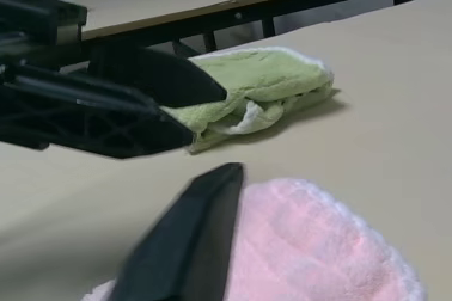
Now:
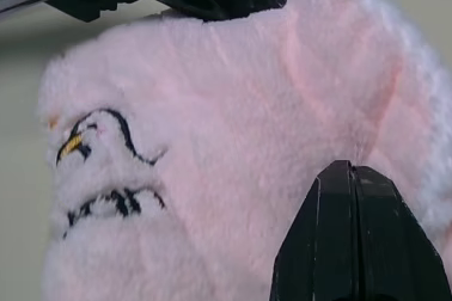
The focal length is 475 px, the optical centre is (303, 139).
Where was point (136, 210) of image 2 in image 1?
out of view
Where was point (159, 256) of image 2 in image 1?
out of view
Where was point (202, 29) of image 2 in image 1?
hidden
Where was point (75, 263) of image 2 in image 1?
out of view
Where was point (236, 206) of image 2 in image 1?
out of view
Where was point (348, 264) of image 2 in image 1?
on the gripper
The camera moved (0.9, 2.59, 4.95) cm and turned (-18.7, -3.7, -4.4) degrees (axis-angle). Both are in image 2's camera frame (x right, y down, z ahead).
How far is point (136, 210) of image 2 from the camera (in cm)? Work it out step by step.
Same point in image 1: out of view, so can't triangulate
Depth by eye ≈ 11.4 cm
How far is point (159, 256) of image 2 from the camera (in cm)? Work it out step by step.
Same point in image 1: out of view, so can't triangulate
Depth by eye ≈ 10.6 cm
